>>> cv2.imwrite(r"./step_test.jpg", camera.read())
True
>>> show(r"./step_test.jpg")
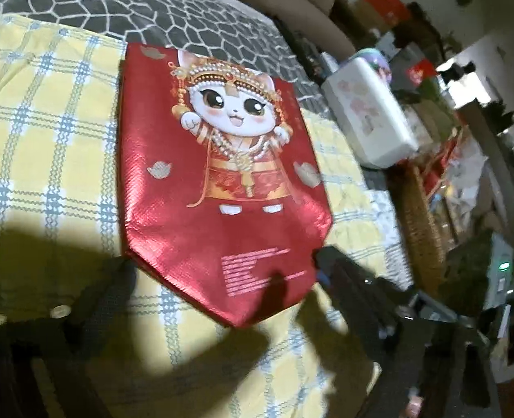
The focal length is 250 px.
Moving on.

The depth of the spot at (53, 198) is 90 mm.
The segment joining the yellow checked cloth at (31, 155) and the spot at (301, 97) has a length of 317 mm.
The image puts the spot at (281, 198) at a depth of 168 mm.
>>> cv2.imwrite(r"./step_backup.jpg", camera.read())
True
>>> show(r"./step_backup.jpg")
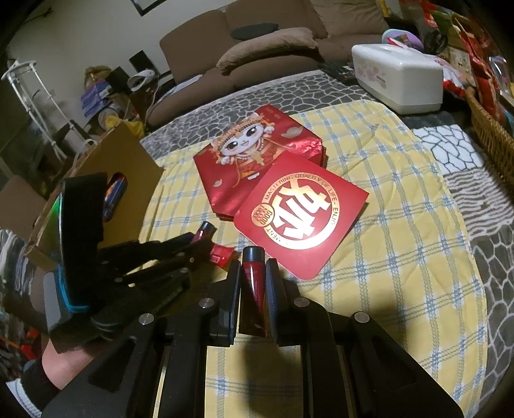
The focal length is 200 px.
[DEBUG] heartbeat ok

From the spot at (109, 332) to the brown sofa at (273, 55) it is 1062 mm.
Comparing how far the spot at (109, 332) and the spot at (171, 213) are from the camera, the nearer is the spot at (109, 332).
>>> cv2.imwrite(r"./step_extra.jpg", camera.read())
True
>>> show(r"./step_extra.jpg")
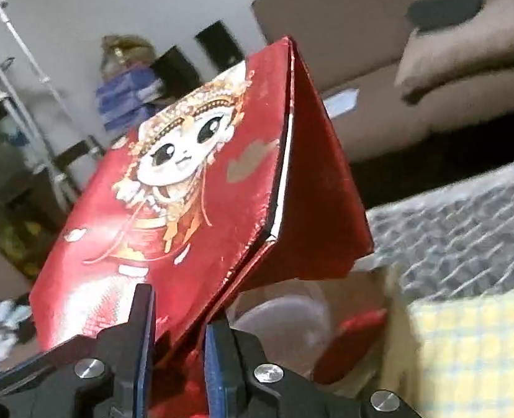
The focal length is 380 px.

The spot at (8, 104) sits 942 mm from the camera.
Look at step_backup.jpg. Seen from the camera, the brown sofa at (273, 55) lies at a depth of 719 mm.
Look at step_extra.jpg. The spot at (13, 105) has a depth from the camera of 1010 mm.
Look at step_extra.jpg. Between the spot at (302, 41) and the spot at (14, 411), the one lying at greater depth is the spot at (302, 41).
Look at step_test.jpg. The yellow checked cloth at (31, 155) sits 84 mm from the camera.
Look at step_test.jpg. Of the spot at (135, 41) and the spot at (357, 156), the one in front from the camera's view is the spot at (135, 41).
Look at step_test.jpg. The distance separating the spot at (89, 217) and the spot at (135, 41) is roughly 155 mm.
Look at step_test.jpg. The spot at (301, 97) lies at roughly 318 mm from the camera.
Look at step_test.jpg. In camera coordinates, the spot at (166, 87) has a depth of 129 mm.
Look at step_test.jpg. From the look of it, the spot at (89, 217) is 101 mm from the camera.
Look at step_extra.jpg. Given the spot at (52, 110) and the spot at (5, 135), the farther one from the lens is the spot at (52, 110).
